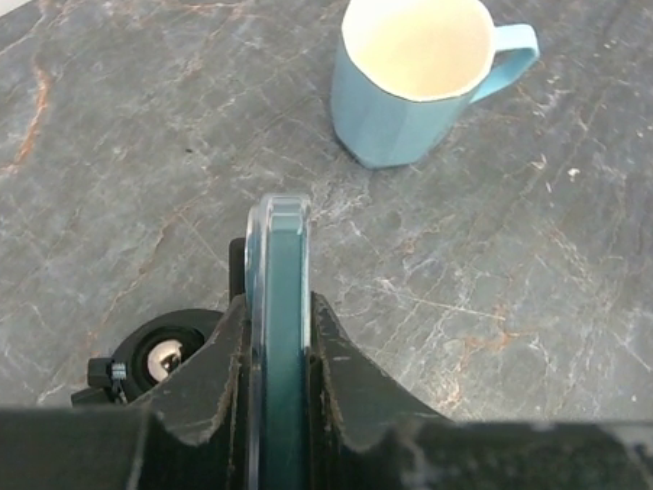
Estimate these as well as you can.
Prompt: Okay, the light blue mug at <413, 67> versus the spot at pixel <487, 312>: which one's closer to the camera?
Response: light blue mug at <413, 67>

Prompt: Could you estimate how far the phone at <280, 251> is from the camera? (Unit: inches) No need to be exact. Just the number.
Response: 4

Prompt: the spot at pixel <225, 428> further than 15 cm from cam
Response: no

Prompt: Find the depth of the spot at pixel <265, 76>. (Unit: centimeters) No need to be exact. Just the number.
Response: 41

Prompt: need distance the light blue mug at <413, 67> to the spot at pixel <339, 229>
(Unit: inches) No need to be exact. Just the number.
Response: 5

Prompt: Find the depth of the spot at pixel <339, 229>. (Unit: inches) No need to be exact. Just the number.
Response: 15

